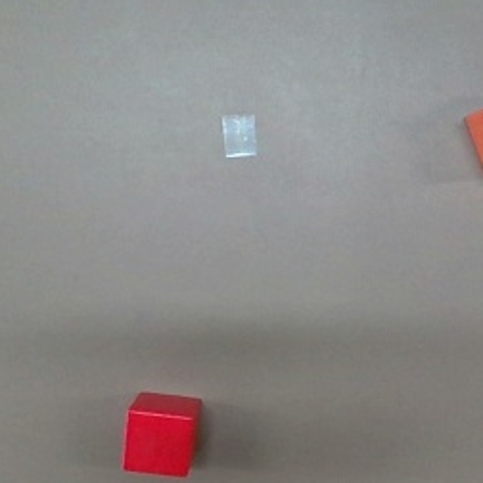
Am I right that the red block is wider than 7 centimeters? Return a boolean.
false
